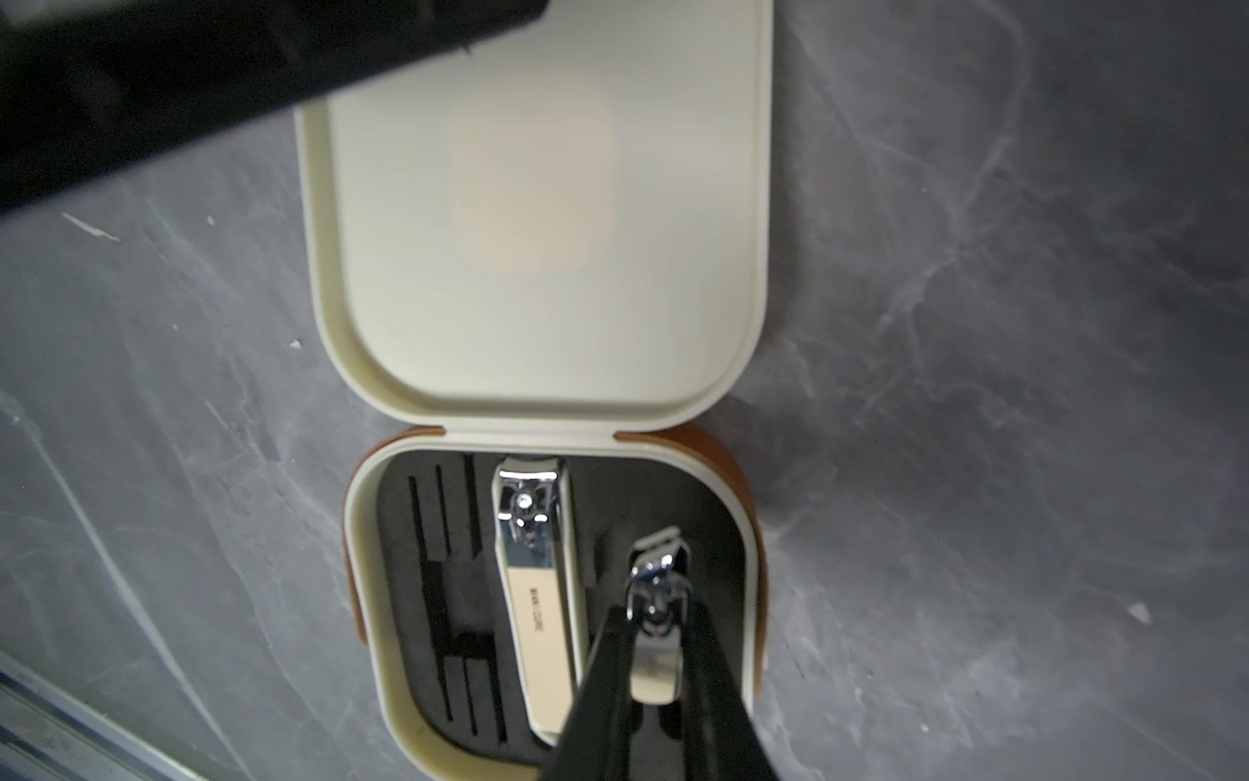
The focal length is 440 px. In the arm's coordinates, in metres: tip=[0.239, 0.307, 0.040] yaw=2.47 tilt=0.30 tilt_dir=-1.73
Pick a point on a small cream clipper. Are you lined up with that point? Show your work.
Small cream clipper: at (655, 655)
Going straight down, the gripper lands at: (636, 634)
Offset right in the image ≈ 0.005 m
Offset up in the image ≈ 0.004 m
Image right, in the arm's axes = (cos(yaw), sin(yaw)) = (cos(2.47), sin(2.47)) = (-0.783, 0.622)
Image up, in the arm's axes = (-sin(yaw), cos(yaw)) = (-0.622, -0.783)
Move = offset right * image right + offset up * image up = 0.005 * (-0.783, 0.622) + 0.004 * (-0.622, -0.783) = (-0.006, 0.000) m
Goal = tip + move = (0.239, 0.307) + (-0.006, 0.000) = (0.233, 0.307) m
Length of the move = sqrt((-0.006)^2 + 0.000^2) = 0.006 m
Lined up (within 0.02 m)? 0.006 < 0.02, so yes
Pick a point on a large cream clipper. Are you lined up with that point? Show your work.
Large cream clipper: at (541, 610)
Going straight down, the gripper lands at: (636, 634)
Offset right in the image ≈ -0.027 m
Offset up in the image ≈ -0.009 m (as if seen from straight overhead; perspective puts the point's pixel above the landing spot)
Image right, in the arm's axes = (cos(yaw), sin(yaw)) = (cos(2.47), sin(2.47)) = (-0.783, 0.622)
Image up, in the arm's axes = (-sin(yaw), cos(yaw)) = (-0.622, -0.783)
Move = offset right * image right + offset up * image up = -0.027 * (-0.783, 0.622) + (-0.009) * (-0.622, -0.783) = (0.027, -0.010) m
Goal = tip + move = (0.239, 0.307) + (0.027, -0.010) = (0.266, 0.297) m
Length of the move = sqrt(0.027^2 + (-0.010)^2) = 0.029 m
Lined up (within 0.02 m)? 0.029 >= 0.02, so no
